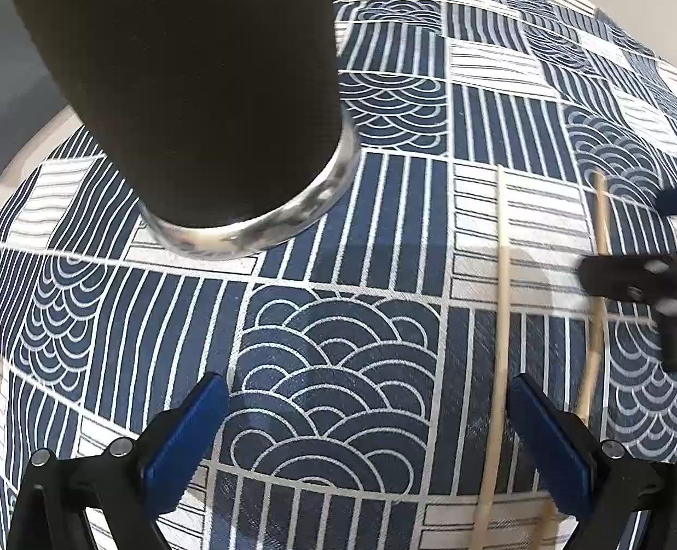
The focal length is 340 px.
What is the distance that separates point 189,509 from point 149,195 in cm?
12.4

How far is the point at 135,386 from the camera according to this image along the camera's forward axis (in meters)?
0.12

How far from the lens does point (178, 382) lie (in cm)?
11.8

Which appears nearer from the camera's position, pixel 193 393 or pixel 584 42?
pixel 193 393

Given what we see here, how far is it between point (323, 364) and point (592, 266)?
0.12 meters

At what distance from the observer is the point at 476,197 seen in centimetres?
14.3

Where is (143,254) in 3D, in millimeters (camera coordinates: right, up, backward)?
(-95, 11, -144)

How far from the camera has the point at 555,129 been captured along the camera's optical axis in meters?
0.16

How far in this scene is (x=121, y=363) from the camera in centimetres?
12.3

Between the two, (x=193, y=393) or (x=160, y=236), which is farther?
(x=160, y=236)

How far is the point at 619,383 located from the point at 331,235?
0.14 m

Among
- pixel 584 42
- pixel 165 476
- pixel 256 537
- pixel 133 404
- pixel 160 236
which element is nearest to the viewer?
pixel 165 476

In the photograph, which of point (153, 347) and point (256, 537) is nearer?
point (256, 537)

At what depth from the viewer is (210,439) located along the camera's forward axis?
0.304ft

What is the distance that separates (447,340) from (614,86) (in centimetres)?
29.3

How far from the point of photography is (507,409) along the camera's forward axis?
4.08 inches

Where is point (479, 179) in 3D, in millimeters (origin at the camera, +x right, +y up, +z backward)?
(67, 46, -148)

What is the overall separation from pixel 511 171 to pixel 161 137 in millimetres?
155

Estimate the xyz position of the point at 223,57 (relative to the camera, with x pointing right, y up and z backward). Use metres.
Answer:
(-0.032, 0.057, -0.072)

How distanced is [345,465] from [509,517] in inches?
2.60

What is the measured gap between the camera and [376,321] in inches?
4.87

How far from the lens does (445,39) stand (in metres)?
0.20

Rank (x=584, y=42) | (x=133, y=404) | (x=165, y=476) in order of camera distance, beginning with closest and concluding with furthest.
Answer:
(x=165, y=476) → (x=133, y=404) → (x=584, y=42)
